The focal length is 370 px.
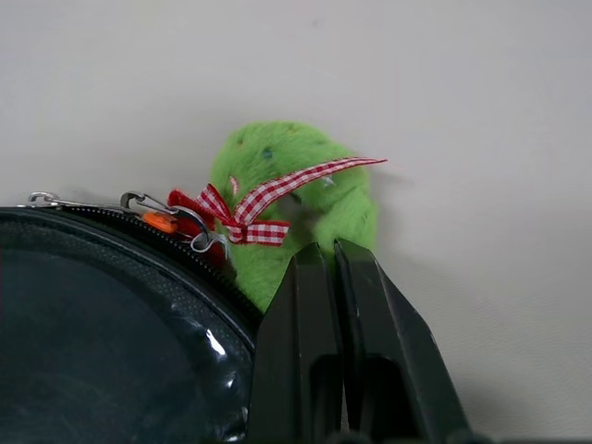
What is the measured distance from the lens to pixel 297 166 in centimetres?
10.2

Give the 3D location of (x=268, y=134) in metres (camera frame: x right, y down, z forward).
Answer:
(-0.007, -0.026, 0.107)

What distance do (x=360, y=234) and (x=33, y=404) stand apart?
0.361 ft

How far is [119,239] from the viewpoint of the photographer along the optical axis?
9.5 centimetres

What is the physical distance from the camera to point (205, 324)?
0.095 meters

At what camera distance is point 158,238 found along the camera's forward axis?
0.097 metres

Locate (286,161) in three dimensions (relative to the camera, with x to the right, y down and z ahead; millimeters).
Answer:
(-1, -17, 103)

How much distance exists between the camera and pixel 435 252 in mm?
111

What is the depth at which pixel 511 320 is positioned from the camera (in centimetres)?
10.4

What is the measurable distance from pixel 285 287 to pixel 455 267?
62 mm

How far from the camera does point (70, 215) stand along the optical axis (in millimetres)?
100

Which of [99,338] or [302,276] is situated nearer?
[302,276]

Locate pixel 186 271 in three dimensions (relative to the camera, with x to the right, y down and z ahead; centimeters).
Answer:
(-2.7, 1.3, 9.5)

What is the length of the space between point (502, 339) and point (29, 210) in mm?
137

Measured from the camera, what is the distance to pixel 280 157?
103mm

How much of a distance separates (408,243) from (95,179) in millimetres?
109

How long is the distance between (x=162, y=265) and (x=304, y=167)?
0.046m

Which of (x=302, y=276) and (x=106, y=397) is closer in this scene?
(x=302, y=276)

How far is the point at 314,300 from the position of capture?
6.9cm

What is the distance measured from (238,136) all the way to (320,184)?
3.1cm

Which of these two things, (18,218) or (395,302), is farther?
(18,218)
